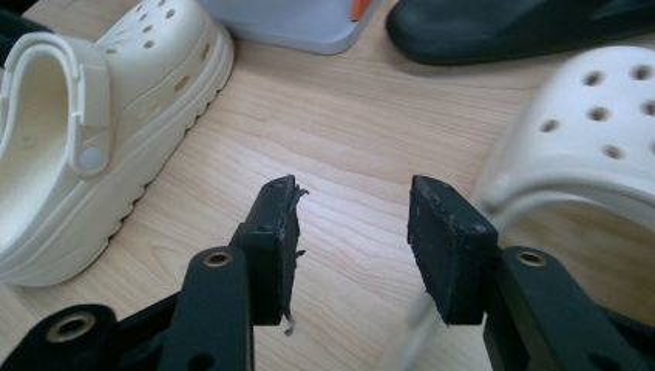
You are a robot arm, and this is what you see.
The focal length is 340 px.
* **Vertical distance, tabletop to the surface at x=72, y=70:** 9.3 cm
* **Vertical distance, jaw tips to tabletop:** 10.1 cm
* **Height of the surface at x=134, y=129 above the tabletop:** 4.0 cm
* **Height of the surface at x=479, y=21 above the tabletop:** 2.6 cm
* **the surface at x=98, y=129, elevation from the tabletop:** 6.3 cm
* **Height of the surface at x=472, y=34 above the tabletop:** 2.4 cm
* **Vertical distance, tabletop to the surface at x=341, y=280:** 0.0 cm
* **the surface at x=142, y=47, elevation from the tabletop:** 6.7 cm
